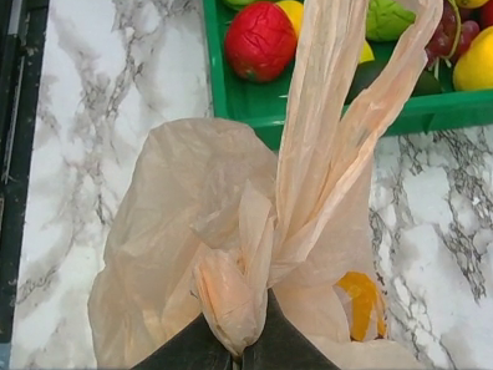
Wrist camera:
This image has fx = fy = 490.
Trading the positions of the red fruit near 259,39 and the green fruit near 390,20, which of them, the red fruit near 259,39 or the green fruit near 390,20, moves to the right?
Answer: the red fruit
Which side of the red fruit near 259,39 would I tap, right or left as seen in the image, to move it farther from the green fruit near 390,20?
Answer: right
